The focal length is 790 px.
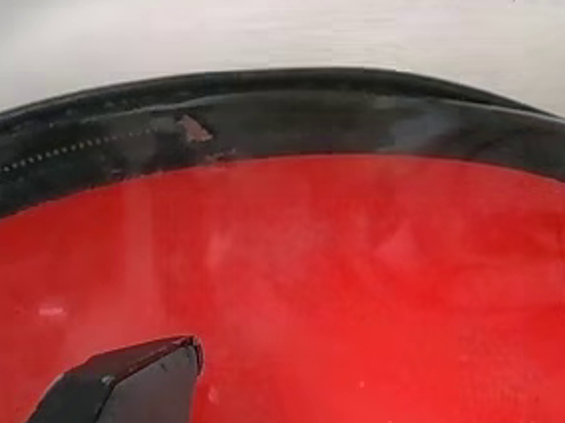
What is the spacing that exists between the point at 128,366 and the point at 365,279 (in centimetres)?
4.6

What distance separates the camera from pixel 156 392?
0.087 metres

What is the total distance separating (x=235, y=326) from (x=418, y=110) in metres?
0.049

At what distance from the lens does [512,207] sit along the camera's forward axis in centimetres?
12.1

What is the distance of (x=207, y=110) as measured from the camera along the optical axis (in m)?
0.141

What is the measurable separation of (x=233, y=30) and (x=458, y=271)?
0.103 metres

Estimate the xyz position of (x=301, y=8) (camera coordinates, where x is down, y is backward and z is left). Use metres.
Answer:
(-0.050, -0.200, -0.005)

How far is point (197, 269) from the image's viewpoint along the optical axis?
4.95 inches

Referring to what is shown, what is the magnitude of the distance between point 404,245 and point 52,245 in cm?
5.7

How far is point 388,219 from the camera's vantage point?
0.410 feet

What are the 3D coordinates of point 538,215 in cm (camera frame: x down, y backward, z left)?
(0.0, -11.9, -4.0)

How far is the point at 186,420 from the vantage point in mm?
98

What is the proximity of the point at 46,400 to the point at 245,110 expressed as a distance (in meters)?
0.074

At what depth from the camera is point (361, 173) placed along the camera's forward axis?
132 mm

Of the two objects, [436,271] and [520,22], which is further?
[520,22]

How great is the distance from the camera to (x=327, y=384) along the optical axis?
108mm

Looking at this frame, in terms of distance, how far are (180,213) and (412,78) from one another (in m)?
0.046

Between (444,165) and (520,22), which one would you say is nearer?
(444,165)

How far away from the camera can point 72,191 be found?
14.1 centimetres

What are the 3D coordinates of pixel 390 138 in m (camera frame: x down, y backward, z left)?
(-0.012, -0.134, -0.019)
